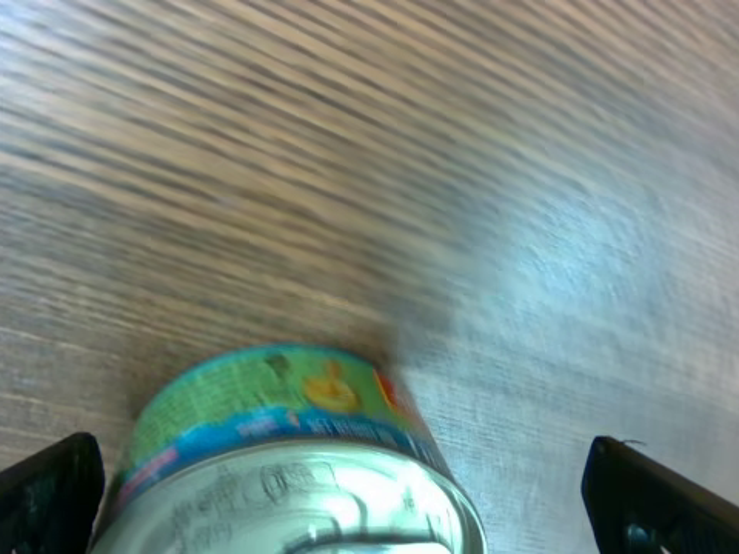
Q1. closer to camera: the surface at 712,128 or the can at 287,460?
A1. the can at 287,460

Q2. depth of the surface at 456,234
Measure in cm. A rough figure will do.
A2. 11 cm

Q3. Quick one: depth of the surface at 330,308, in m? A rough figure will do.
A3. 0.11 m

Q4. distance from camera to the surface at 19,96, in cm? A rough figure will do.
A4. 8 cm

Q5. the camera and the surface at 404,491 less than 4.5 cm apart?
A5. no

